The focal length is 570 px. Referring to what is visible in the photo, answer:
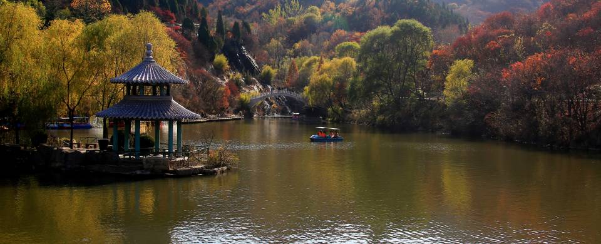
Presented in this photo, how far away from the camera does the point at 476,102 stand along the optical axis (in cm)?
6328

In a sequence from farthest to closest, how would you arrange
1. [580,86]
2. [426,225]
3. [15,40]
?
[580,86] > [15,40] > [426,225]

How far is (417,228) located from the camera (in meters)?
20.9

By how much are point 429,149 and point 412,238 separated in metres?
28.8

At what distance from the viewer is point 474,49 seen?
7519 centimetres

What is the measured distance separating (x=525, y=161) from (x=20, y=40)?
33273 millimetres

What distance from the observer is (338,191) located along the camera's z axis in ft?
90.3

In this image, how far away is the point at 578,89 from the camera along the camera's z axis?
155 ft

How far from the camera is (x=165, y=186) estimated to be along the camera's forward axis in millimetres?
27750

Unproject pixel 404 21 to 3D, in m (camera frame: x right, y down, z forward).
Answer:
(14.15, -13.72, 77.94)

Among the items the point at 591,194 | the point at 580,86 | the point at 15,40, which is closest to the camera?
the point at 591,194

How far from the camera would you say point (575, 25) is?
202 feet

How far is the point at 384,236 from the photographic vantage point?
19797mm

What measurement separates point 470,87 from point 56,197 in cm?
4874

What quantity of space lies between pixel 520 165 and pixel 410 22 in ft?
144

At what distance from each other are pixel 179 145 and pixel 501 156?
2407 cm

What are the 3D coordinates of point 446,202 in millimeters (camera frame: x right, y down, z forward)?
(6463, 3557, 25234)

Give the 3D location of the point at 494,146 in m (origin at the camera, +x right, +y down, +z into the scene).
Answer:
(17.17, 2.14, 50.56)

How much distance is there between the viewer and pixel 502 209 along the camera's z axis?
23.8m

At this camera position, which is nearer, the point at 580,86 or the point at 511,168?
the point at 511,168

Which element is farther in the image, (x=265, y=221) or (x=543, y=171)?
(x=543, y=171)

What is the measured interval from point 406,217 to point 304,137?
38.8 m
